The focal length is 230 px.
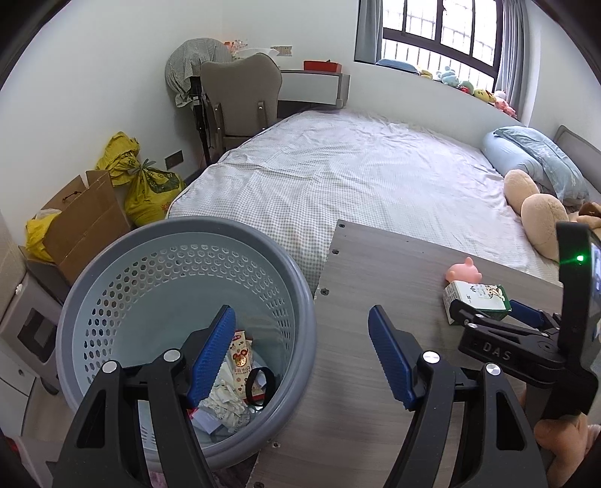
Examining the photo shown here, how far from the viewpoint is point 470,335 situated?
0.385 feet

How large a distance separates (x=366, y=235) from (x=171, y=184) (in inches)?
45.11

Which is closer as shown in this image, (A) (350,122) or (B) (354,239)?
(B) (354,239)

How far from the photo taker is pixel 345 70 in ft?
4.022

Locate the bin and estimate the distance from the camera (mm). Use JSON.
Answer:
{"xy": [113, 270], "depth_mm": 212}

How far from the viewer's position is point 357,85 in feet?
4.188

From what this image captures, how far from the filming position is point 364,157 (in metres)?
0.701

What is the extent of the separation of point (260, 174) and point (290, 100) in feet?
3.013

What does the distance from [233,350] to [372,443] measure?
10.71 inches

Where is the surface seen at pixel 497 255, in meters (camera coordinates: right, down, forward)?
(0.475, -0.002, 0.410)

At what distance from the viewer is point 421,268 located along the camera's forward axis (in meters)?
0.245

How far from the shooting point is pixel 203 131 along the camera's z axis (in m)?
1.213

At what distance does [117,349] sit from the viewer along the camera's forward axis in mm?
206

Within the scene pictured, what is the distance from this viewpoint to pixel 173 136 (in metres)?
1.211

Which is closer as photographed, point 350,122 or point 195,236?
point 195,236

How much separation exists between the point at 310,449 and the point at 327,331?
102mm

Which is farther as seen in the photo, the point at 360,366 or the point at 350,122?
the point at 350,122

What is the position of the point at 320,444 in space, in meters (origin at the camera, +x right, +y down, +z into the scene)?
(0.014, 0.134, 0.124)
